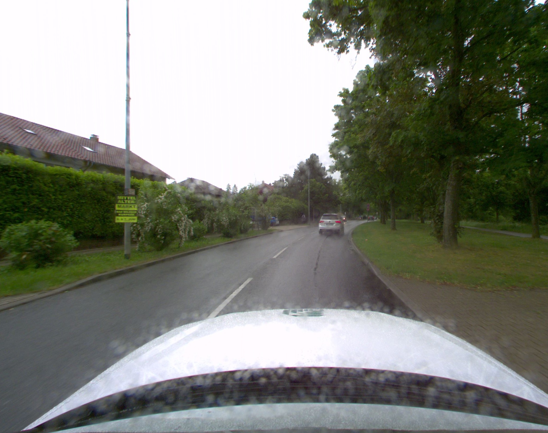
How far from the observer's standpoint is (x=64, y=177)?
1068 cm

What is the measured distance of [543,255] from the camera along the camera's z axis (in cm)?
735

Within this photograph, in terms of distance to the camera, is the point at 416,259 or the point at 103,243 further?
the point at 103,243

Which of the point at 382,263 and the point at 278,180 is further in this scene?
the point at 278,180

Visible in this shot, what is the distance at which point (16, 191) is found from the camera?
949cm

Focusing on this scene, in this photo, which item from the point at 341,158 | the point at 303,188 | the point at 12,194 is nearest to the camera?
the point at 12,194

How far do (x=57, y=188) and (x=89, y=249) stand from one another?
2696 mm

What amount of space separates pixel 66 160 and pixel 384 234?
23.5m

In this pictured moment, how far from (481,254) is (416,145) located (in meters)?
4.03

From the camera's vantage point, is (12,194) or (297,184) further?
(297,184)

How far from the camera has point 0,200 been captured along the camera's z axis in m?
9.12

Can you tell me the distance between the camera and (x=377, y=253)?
9.05 metres

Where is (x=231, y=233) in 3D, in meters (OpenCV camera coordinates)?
(-2.48, 1.01, 16.19)

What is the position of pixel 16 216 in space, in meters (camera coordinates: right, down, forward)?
(-8.52, -0.03, 9.50)

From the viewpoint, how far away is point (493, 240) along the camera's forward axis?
37.2 ft

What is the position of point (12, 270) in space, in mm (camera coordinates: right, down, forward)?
(-6390, 1302, 7051)

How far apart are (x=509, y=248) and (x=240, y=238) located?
13.0 metres

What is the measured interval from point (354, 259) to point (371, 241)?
4.73 meters

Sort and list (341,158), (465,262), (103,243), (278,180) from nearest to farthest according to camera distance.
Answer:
1. (465,262)
2. (103,243)
3. (341,158)
4. (278,180)

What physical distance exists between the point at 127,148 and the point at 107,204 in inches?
190

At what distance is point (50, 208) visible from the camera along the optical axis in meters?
10.3

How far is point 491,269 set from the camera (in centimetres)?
587

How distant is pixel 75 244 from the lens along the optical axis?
8.04 metres
